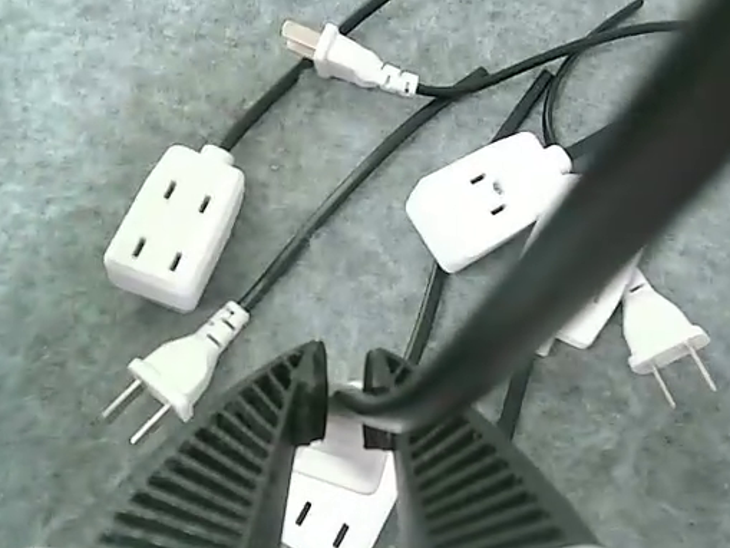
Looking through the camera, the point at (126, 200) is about nine inches away.
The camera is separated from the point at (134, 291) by nine inches.
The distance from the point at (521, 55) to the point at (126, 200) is six inches.
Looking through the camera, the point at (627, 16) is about ten inches away.
